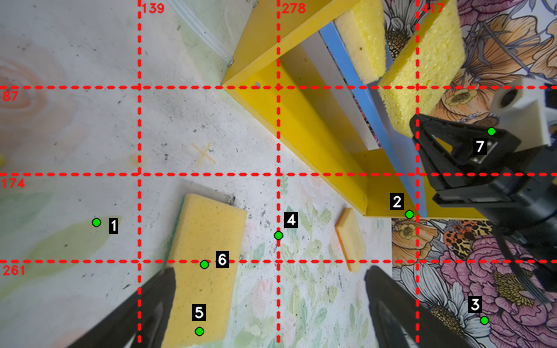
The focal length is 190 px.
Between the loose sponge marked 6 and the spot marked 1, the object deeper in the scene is the loose sponge marked 6.
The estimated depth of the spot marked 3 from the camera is 0.575 m.
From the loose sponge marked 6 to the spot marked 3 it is 0.858 m.
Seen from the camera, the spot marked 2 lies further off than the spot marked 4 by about 0.193 m.
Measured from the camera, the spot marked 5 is 0.171 m away.
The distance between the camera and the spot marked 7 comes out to 0.192 m.
